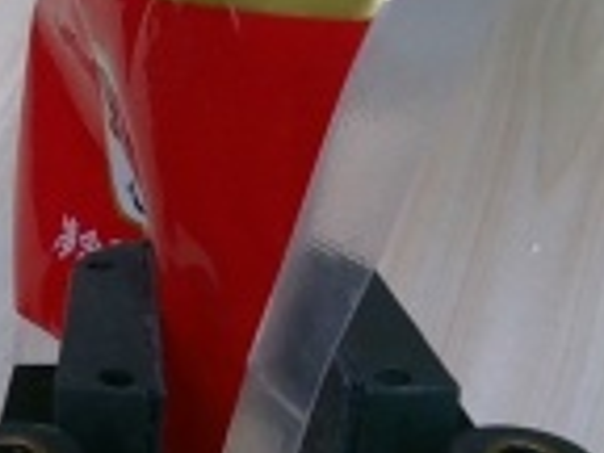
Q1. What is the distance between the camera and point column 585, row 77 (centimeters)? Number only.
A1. 30.6

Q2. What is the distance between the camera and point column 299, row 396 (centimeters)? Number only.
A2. 8.5

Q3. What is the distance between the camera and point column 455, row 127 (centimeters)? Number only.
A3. 29.0

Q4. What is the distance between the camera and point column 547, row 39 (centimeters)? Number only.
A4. 31.2

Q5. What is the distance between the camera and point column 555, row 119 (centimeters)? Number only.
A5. 29.6

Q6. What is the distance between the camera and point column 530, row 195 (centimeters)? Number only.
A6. 28.0

